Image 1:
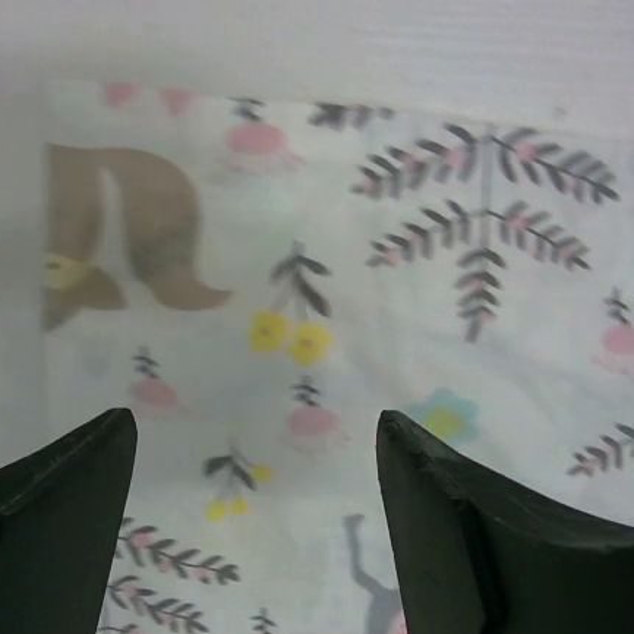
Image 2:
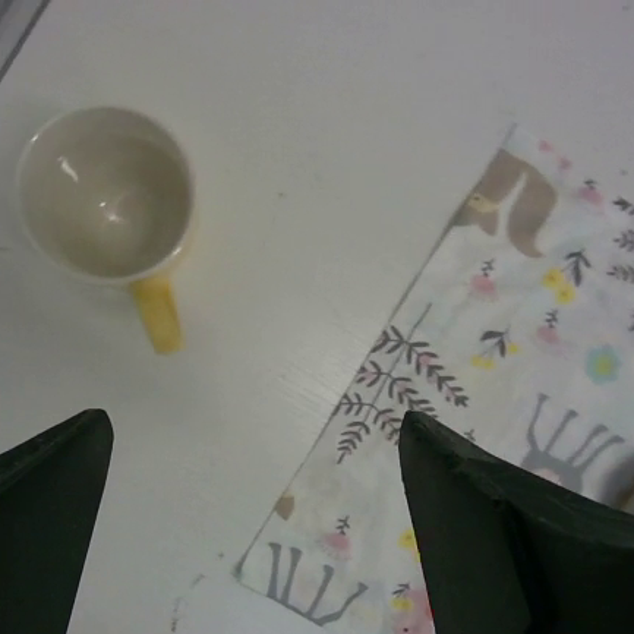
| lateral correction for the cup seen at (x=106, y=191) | Left. |
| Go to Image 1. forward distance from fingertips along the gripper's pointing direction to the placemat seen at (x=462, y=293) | 56 millimeters. |
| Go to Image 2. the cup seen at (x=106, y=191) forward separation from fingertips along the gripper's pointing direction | 204 millimeters. |
